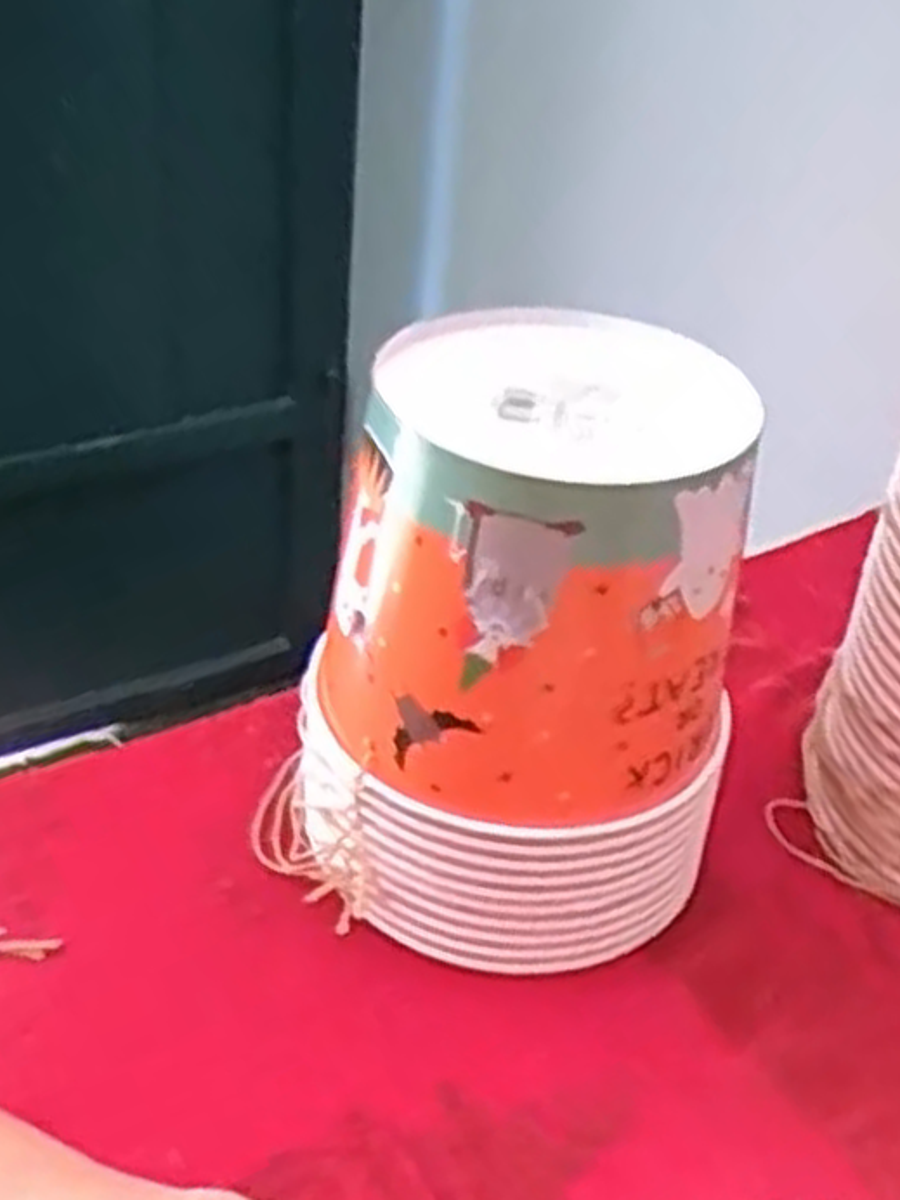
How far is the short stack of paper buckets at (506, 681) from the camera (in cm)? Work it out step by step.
Opposite edges: (608, 313), (441, 963)
Physical size ≈ 25.6 cm
Size in pixels = sqrt((608 - 441)^2 + (963 - 313)^2) = 671 px
Focal length ≈ 1280 px
Distance from the camera = focal length * physical size / size in pixels = 1280 * 25.6 / 671 = 48.8 cm
